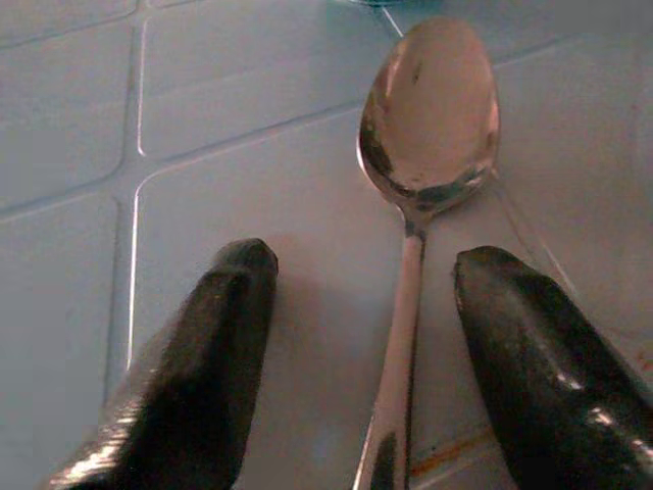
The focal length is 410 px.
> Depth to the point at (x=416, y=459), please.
3.1 inches
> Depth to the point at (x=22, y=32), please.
7.2 inches
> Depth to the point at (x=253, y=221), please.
4.5 inches
